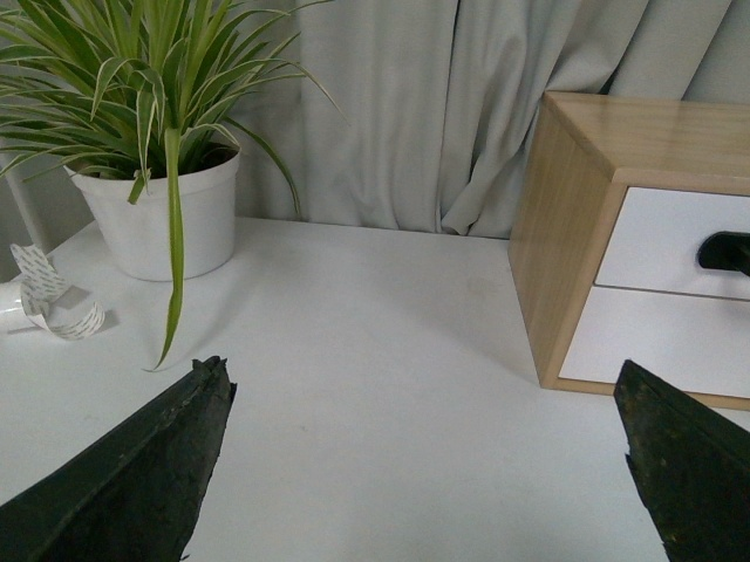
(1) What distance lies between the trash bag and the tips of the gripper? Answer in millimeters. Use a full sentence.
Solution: No trash bag in view, so I can't say.
